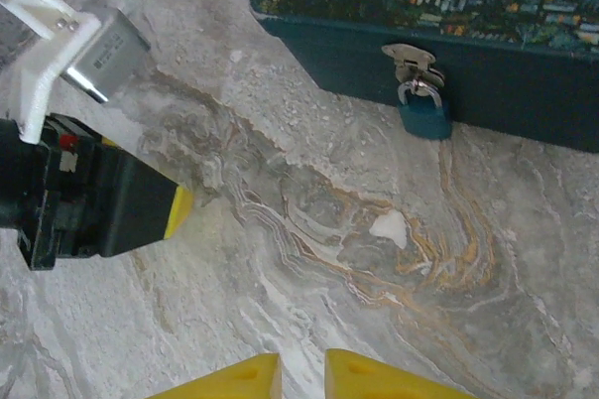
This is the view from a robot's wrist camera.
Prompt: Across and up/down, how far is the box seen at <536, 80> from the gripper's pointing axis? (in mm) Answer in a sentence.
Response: To center the box seen at <536, 80> on the tool axis, the gripper moves 85 mm to the right and 59 mm up.

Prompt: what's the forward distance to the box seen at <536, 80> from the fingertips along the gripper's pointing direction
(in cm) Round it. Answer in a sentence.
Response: The gripper's remaining advance to be level with the box seen at <536, 80> is 8 cm.

